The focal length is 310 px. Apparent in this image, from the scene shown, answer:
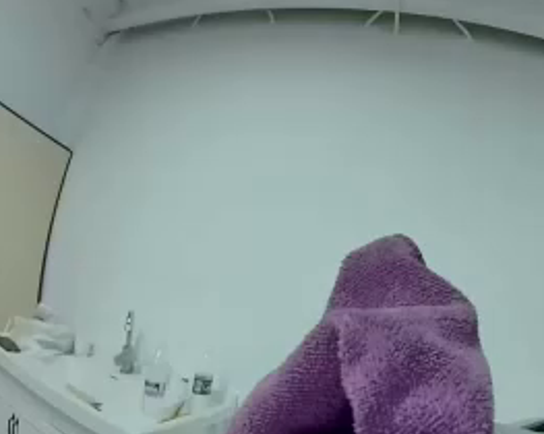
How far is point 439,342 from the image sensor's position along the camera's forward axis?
2.88 inches

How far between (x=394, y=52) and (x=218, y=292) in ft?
4.657

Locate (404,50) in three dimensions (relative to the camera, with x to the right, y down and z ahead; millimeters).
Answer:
(601, -892, 1469)

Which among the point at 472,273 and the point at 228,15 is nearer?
the point at 472,273

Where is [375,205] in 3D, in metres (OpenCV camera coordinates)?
(0.399, -0.053, 1.213)

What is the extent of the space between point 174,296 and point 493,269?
52.62 inches

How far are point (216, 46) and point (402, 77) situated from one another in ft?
3.810

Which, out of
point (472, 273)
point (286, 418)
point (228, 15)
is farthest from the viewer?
point (228, 15)

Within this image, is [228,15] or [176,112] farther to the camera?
[228,15]

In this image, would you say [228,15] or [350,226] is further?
[228,15]

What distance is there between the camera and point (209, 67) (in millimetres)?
1904

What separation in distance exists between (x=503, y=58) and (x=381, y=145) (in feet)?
2.801

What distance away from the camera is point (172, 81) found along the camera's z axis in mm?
1980

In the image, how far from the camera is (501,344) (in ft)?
2.762

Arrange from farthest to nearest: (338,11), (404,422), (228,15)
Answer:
(228,15), (338,11), (404,422)

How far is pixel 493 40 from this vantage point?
1.318m

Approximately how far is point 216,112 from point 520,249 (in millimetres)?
1593

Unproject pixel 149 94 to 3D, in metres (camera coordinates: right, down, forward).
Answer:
(-0.766, -0.735, 2.018)

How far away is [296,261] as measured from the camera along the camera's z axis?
4.121 ft

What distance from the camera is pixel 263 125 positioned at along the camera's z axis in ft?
5.170

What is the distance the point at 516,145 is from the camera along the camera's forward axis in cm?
107.3

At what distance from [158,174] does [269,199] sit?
2.178ft

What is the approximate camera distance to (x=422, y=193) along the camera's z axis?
3.795 ft
